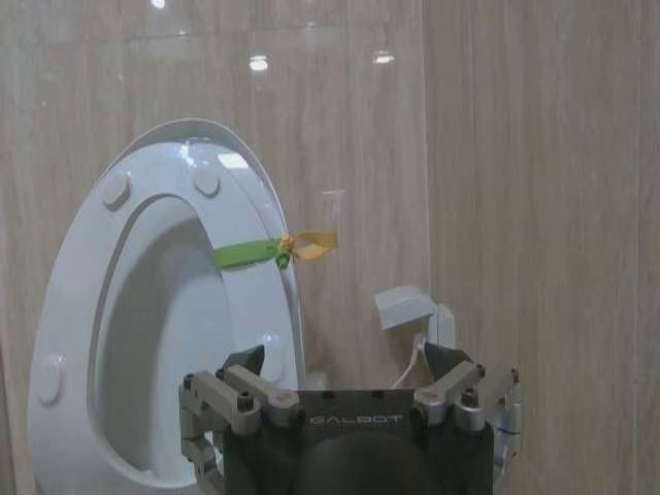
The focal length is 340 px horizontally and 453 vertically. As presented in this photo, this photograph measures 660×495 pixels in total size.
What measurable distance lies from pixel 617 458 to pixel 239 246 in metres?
0.448

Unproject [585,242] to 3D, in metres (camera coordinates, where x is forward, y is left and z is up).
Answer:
(0.361, -0.275, 0.007)

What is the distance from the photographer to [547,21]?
1.370ft

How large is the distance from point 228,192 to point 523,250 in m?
0.421

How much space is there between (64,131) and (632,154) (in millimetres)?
998

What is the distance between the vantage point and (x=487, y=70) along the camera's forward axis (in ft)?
1.857

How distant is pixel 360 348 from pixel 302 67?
1.606 ft

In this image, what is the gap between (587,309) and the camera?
1.178ft

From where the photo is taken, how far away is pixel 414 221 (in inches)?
29.47

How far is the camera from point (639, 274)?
0.298 metres

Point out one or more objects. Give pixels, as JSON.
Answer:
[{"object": "lid", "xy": [185, 134]}]

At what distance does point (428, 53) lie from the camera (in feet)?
2.454

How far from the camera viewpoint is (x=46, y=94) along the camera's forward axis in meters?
0.749

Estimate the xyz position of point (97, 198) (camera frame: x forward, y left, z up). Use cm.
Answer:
(46.6, 33.3, 5.6)

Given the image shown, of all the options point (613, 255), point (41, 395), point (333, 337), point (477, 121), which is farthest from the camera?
point (333, 337)

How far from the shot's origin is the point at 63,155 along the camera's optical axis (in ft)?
2.444

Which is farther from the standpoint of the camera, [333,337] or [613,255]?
[333,337]

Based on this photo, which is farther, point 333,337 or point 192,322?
point 333,337
